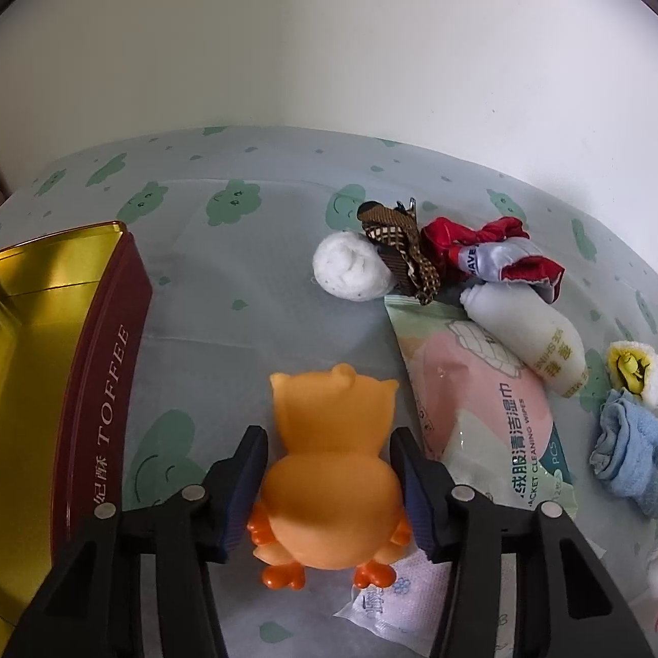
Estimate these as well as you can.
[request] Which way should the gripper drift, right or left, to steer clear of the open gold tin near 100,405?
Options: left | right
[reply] right
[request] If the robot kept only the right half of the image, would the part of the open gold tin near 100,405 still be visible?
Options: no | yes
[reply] no
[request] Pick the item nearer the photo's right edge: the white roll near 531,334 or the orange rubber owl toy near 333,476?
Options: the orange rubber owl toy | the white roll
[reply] the white roll
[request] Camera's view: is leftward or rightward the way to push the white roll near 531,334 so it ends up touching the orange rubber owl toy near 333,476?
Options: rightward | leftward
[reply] leftward
